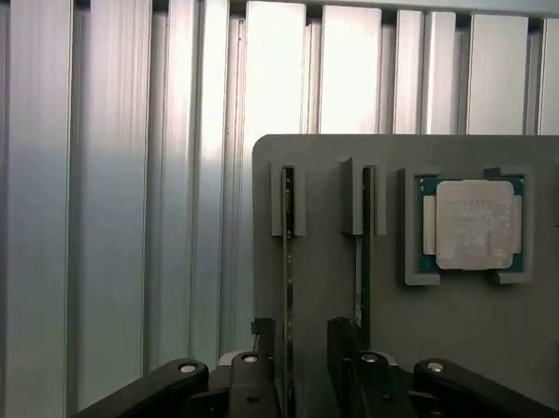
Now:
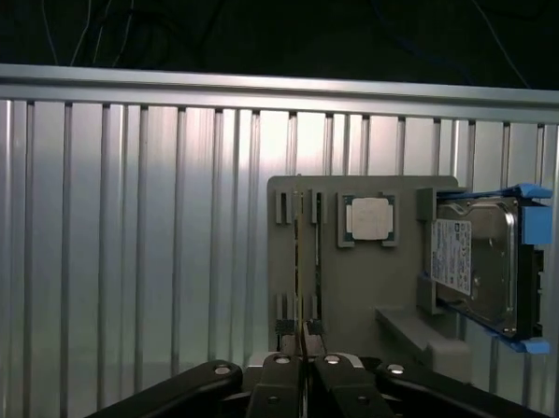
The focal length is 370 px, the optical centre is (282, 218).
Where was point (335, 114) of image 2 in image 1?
[400, 11]
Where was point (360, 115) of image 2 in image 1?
[452, 13]
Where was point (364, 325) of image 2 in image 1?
out of view
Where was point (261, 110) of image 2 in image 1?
[248, 2]
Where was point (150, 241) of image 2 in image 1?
[19, 266]
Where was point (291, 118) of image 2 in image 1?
[309, 21]
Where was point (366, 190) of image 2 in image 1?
[465, 165]
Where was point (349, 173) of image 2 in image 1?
[428, 129]
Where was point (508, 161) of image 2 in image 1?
out of view
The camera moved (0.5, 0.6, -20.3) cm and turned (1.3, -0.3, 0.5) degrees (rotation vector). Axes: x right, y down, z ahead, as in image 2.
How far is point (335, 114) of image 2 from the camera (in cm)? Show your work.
Match in image 1: (400, 11)
Lens distortion: small
Without the rotation = (400, 11) rotated by (-1.3, 0.3, -0.5) degrees = (399, 21)
Shift in y = 21 − 114 = -93 px
Pixels from centre = 21 − 218 = -197 px
Depth = (focal length × move down − pixels from centre × move ahead) / shift = (370 × 0.6 − (-197) × (-20.3)) / (-93) = (222 − 3999.1) / (-93) = -3777.1 / (-93) = 40.6 cm
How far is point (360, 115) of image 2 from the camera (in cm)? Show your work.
Match in image 1: (452, 13)
Lens distortion: small
Without the rotation = (452, 13) rotated by (-1.3, 0.3, -0.5) degrees = (451, 22)
Shift in y = 22 − 115 = -93 px
Pixels from centre = 22 − 218 = -196 px
Depth = (focal length × move down − pixels from centre × move ahead) / shift = (370 × 0.6 − (-196) × (-20.3)) / (-93) = (222 − 3978.8) / (-93) = -3756.8 / (-93) = 40.4 cm
